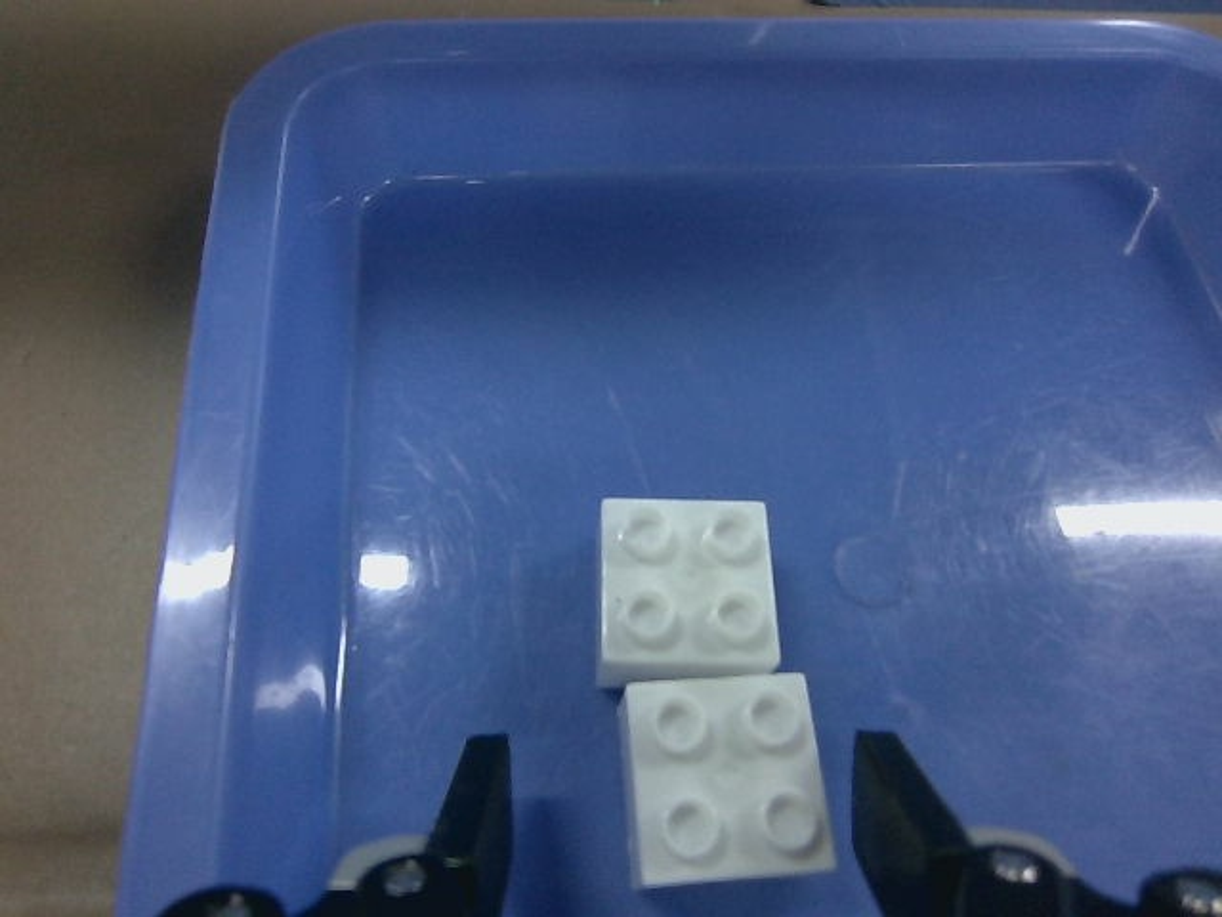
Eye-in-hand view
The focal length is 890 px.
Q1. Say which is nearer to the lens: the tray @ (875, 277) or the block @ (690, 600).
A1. The block.

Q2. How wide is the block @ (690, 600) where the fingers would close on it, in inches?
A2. Approx. 1.3 in.

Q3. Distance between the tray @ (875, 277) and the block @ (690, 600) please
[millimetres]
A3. Approx. 110 mm.

